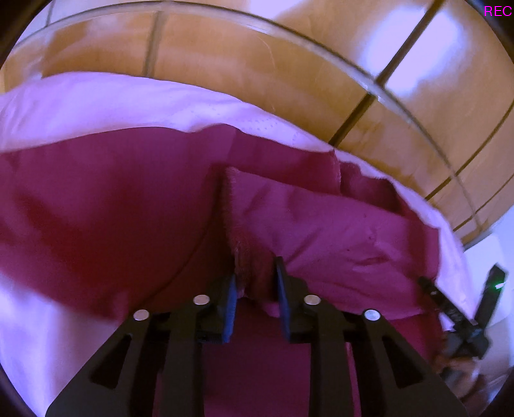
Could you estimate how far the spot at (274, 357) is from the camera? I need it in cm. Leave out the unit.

9.8

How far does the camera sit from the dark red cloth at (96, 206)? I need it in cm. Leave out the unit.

10.5

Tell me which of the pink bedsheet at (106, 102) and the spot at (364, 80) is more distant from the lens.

spot at (364, 80)

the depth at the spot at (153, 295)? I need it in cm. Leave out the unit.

9.8

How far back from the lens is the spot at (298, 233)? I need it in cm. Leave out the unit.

14.9

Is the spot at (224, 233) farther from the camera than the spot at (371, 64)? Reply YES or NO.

NO.

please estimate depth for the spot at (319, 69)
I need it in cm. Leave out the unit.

25.7

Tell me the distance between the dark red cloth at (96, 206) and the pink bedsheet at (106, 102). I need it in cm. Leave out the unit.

17.6

